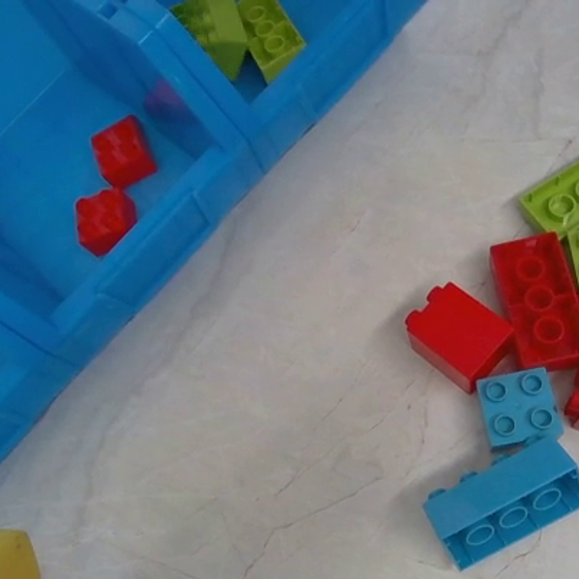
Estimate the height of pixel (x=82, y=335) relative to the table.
4.0 centimetres
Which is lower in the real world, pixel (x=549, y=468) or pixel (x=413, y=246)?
pixel (x=413, y=246)
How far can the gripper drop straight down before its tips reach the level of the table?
18.8 centimetres
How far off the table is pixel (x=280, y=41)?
2.2 centimetres
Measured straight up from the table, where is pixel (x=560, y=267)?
2.2 centimetres
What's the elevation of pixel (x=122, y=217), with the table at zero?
1.9 centimetres
